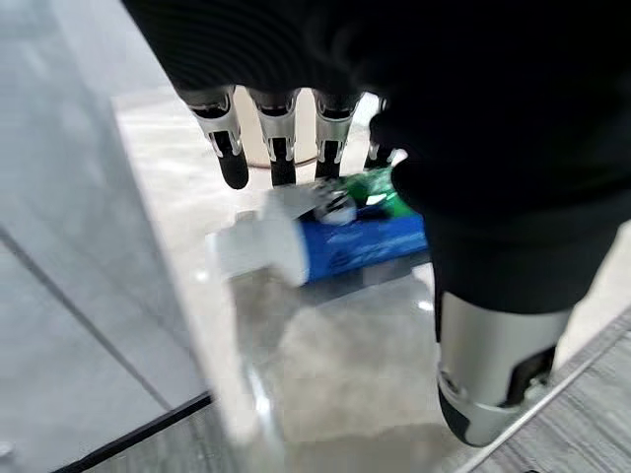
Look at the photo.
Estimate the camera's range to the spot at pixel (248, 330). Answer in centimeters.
Roughly 16.7 centimeters

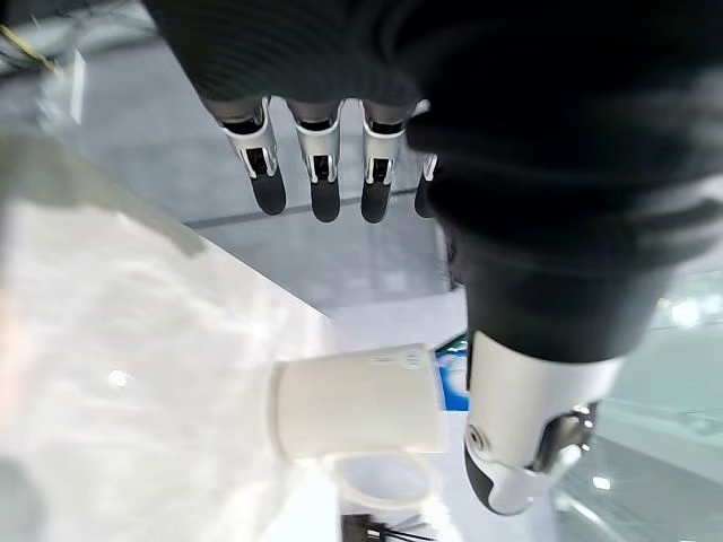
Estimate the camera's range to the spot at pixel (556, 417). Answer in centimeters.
Roughly 9.0 centimeters

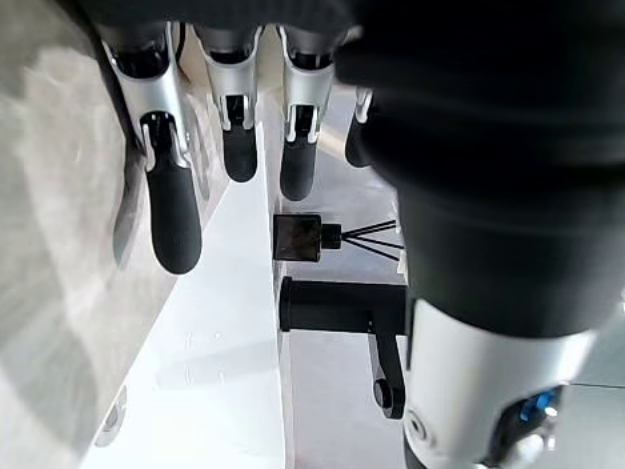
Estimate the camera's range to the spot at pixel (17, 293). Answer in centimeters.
Roughly 8.4 centimeters

